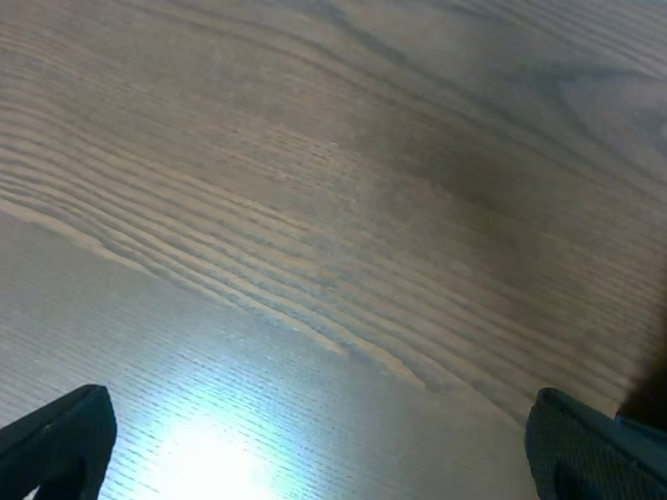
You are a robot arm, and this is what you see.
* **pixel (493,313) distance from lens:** 337 millimetres
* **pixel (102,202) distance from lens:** 341 millimetres
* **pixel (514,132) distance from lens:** 353 millimetres
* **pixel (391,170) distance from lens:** 348 millimetres
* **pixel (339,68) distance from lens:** 356 millimetres
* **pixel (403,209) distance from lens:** 344 millimetres
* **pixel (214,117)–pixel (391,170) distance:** 143 millimetres
